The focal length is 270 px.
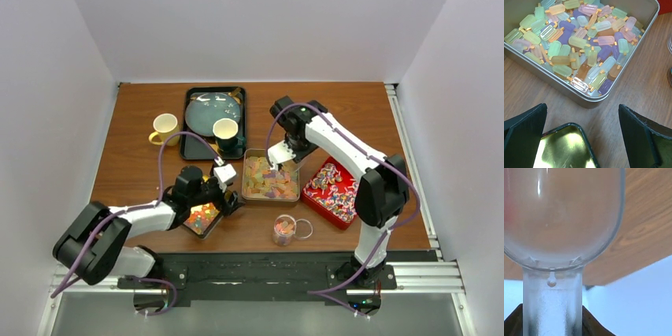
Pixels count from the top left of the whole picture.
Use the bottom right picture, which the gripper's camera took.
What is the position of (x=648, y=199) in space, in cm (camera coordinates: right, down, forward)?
(7.4, -6.5, 35.0)

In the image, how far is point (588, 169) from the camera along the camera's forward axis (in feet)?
0.357

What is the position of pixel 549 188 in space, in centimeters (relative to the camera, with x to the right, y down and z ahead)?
(-1.5, -2.5, 10.6)

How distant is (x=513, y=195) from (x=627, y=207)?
0.868ft

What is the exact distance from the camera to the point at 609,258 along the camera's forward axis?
0.518m

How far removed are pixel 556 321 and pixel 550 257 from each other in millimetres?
27

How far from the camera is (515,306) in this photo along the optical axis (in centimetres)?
58.2

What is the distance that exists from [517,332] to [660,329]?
0.516 m

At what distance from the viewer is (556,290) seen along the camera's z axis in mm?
112

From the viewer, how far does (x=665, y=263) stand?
1.886 ft

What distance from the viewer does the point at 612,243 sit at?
45.6cm

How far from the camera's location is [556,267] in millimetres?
112

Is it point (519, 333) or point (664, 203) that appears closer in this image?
point (519, 333)

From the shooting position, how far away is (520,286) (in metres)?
0.609

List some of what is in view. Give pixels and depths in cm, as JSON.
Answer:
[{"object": "scoop", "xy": [554, 205], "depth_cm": 10.8}]

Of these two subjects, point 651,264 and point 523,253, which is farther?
point 651,264

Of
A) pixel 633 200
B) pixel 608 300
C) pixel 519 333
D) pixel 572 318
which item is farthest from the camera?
pixel 608 300
